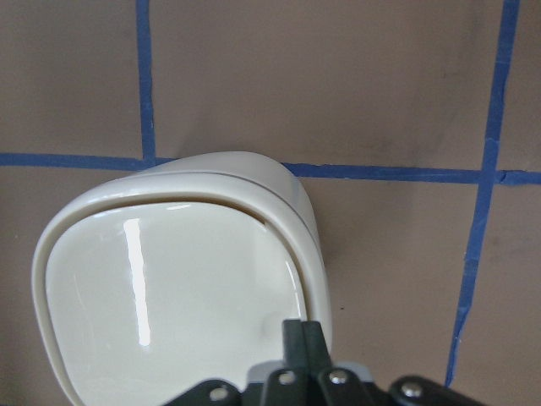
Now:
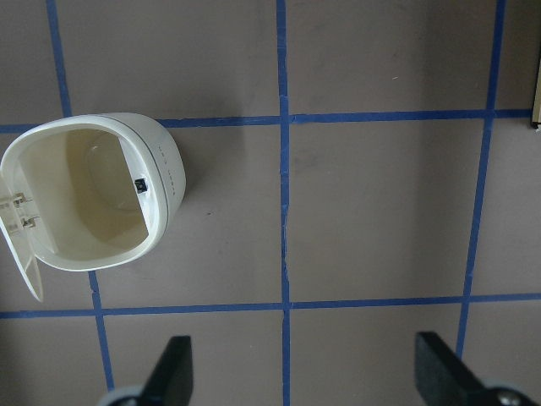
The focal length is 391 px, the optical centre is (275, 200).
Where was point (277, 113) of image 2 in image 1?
[477, 167]
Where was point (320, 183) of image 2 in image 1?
[528, 279]
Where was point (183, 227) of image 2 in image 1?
hidden
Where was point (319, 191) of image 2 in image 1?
[524, 292]
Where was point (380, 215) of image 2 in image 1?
out of view
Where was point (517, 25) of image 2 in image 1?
out of view
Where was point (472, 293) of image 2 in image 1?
out of view
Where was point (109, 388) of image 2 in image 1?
out of view
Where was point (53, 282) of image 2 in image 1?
hidden
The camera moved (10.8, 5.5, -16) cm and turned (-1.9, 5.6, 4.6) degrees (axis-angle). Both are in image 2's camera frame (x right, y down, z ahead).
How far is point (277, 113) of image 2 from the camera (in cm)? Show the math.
In image 1: (477, 167)
Lens distortion: small
With the camera's turn undone = (477, 167) rotated by (1.9, -5.6, -4.6) degrees = (428, 142)
Disparity in x = 428 - 277 = 151 px
Pixels from centre = 428 - 275 = 153 px
Depth = (focal length * move right - pixels from centre * move ahead) / disparity = (391 * 10.8 - 153 * (-16)) / 151 = (4222.8 - (-2448)) / 151 = 6670.8 / 151 = 44.2 cm
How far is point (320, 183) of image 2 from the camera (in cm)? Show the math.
In image 1: (528, 279)
Lens distortion: small
With the camera's turn undone = (528, 279) rotated by (1.9, -5.6, -4.6) degrees = (480, 244)
Disparity in x = 480 - 320 = 160 px
Pixels from centre = 480 - 275 = 205 px
Depth = (focal length * move right - pixels from centre * move ahead) / disparity = (391 * 10.8 - 205 * (-16)) / 160 = (4222.8 - (-3280)) / 160 = 7502.8 / 160 = 46.9 cm
